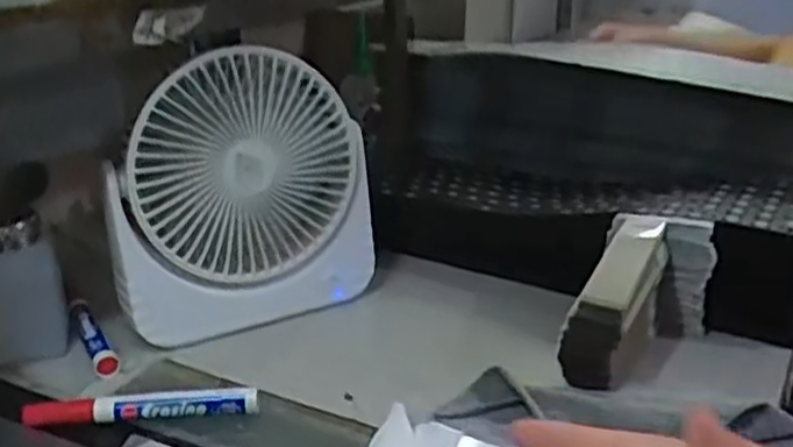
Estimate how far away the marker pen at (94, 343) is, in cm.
60.5
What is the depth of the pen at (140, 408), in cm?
51.0
